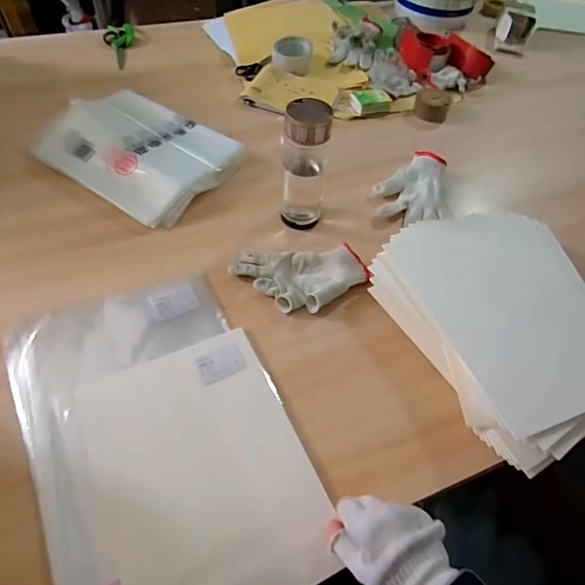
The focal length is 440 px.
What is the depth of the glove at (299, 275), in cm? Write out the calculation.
Edge pixels: (231, 274), (363, 264)
Physical size ~ 18.4 cm
Size in the image = sqrt((363 - 231)**2 + (274 - 264)**2) = 132 px
Distance = focal length * physical size / size in the image = 440 * 18.4 / 132 = 61.3 cm
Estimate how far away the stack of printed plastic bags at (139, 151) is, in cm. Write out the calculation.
Edge pixels: (70, 102), (211, 189)
Physical size ~ 28.1 cm
Size in the image = sqrt((211 - 70)**2 + (189 - 102)**2) = 166 px
Distance = focal length * physical size / size in the image = 440 * 28.1 / 166 = 74.5 cm
